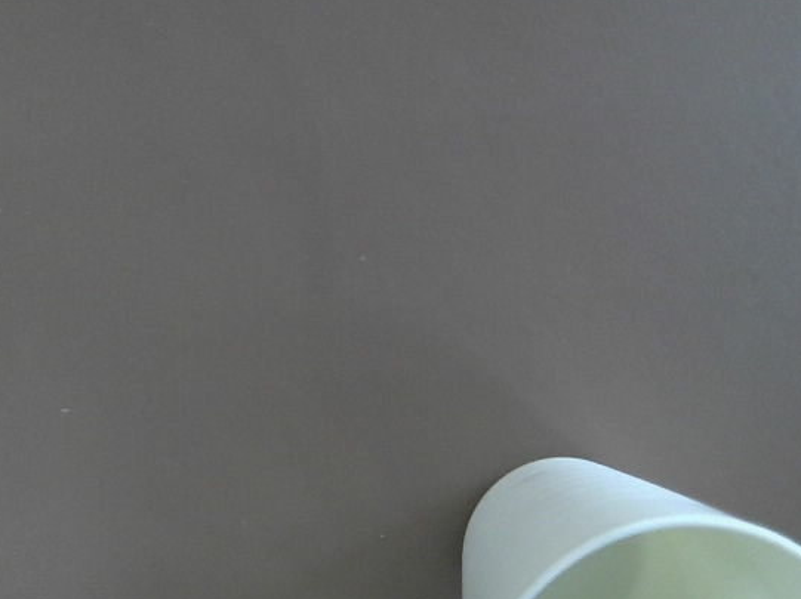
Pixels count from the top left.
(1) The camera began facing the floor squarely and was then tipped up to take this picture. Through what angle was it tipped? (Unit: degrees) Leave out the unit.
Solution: 3
